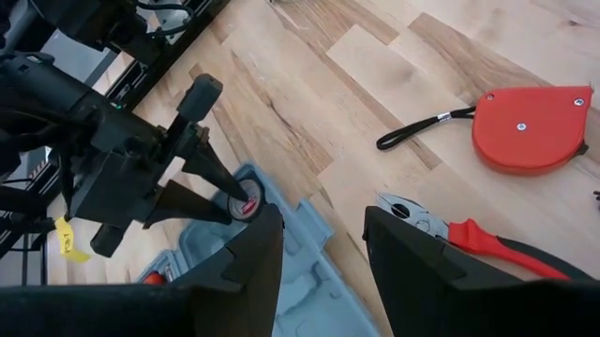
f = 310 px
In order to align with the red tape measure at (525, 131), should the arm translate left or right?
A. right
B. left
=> A. right
